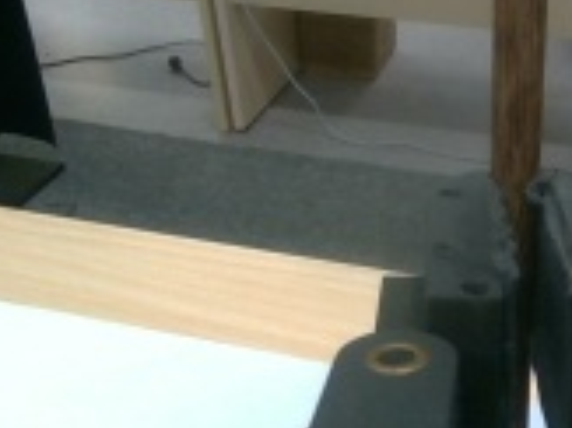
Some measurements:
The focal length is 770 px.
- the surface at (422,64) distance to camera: 217.1 cm
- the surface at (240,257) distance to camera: 48.8 cm
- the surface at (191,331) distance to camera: 43.9 cm
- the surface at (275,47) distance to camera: 199.7 cm
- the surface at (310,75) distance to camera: 215.7 cm
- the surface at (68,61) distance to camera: 235.1 cm
